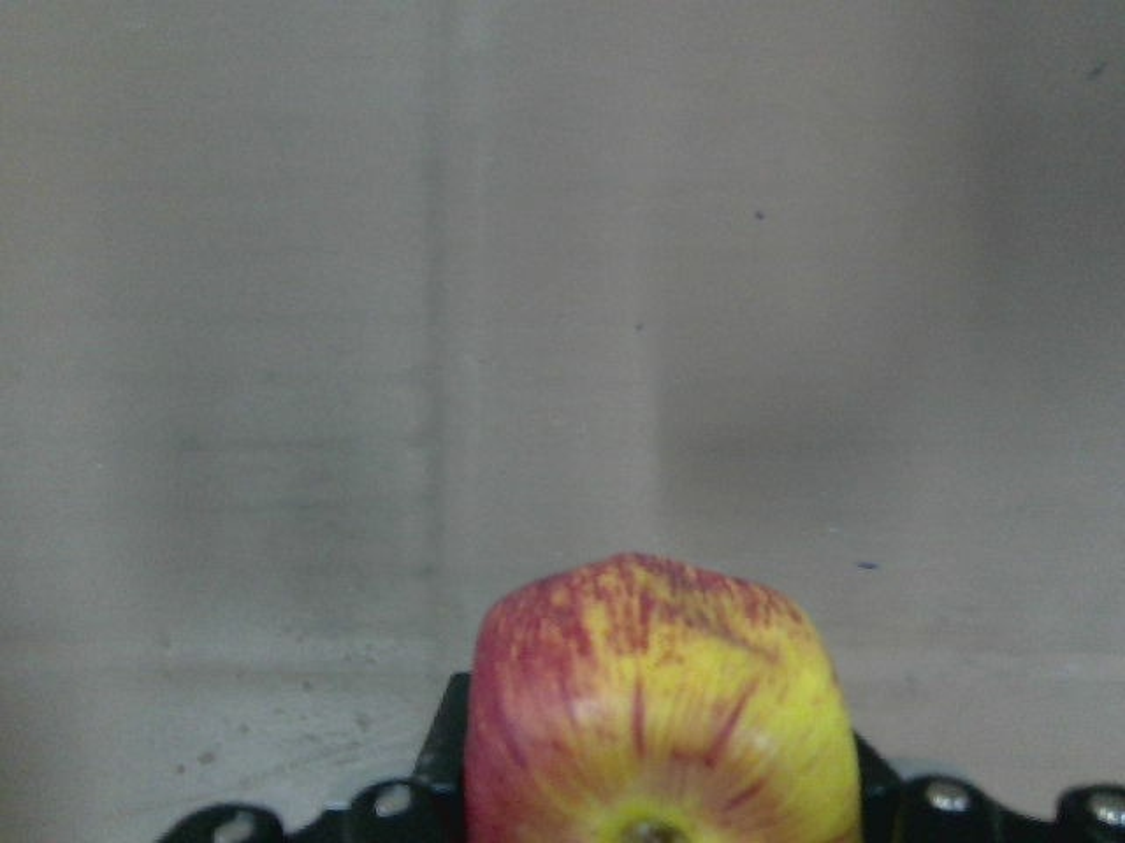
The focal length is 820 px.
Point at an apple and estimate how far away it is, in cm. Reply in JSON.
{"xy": [658, 701], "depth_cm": 11.0}
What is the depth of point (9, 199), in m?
0.243
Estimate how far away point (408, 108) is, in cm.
23.7
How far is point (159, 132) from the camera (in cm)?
24.0
